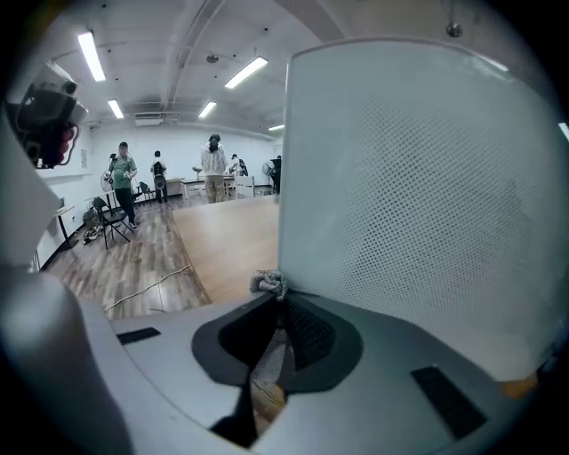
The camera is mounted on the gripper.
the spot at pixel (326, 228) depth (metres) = 0.088
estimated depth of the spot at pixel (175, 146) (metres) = 3.781
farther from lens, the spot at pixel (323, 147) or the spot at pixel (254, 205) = spot at pixel (254, 205)
